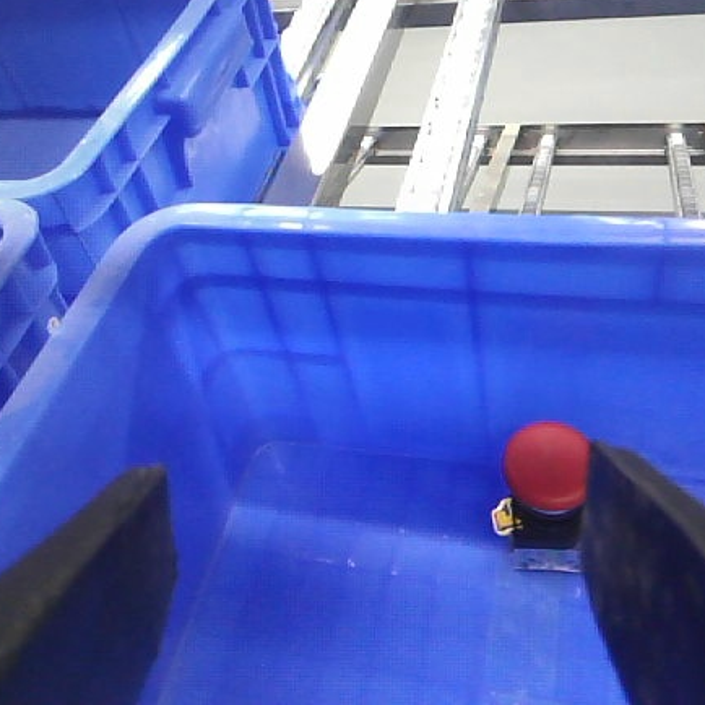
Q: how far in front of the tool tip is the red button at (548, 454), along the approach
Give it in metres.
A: 0.172
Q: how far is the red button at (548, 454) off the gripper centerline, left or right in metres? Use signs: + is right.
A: +0.071
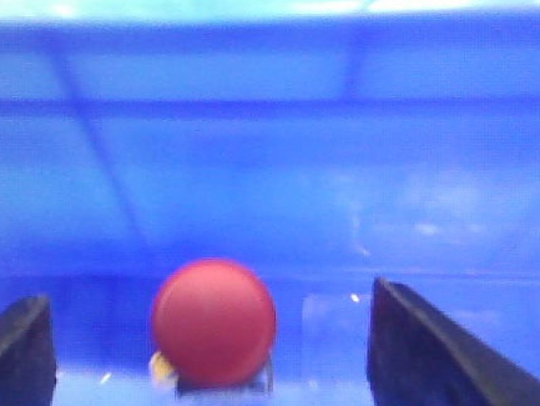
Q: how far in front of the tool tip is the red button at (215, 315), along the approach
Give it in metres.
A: 0.056
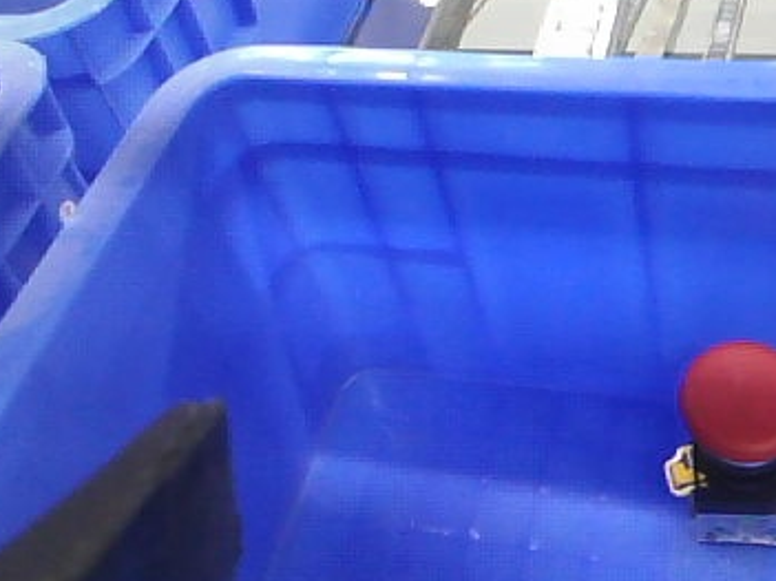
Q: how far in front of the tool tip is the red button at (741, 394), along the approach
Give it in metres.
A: 0.170
